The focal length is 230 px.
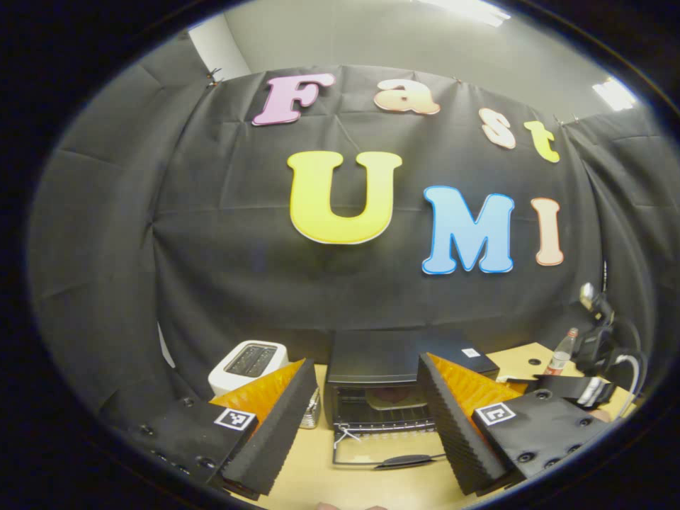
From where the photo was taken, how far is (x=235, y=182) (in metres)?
0.657

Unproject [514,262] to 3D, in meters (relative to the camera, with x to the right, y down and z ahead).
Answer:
(0.615, 0.028, 0.628)

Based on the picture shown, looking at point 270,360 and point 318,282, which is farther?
point 318,282

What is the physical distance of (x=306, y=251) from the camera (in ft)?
2.147

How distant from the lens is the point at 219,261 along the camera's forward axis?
65.7 centimetres

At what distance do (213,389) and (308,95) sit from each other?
106.3 cm

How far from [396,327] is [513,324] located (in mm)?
476

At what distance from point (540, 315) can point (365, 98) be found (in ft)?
3.939

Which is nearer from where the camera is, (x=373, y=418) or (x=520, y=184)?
(x=373, y=418)

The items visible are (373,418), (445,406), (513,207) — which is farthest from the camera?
(513,207)

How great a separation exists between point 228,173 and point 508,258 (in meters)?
1.024

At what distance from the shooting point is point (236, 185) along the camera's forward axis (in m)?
0.657

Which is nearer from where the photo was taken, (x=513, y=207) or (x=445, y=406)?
(x=445, y=406)

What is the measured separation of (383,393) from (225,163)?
2.960 ft

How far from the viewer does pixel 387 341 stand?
19.02 inches

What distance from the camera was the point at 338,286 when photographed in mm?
657

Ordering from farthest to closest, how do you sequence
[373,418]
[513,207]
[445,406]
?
1. [513,207]
2. [373,418]
3. [445,406]

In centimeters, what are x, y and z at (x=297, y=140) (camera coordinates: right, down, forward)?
(-15.2, -43.7, 66.7)

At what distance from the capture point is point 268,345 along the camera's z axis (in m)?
0.504

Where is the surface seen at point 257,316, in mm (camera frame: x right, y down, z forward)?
(-269, 224, 672)

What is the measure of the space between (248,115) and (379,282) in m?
0.850

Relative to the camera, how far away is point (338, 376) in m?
0.343

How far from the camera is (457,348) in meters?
0.411
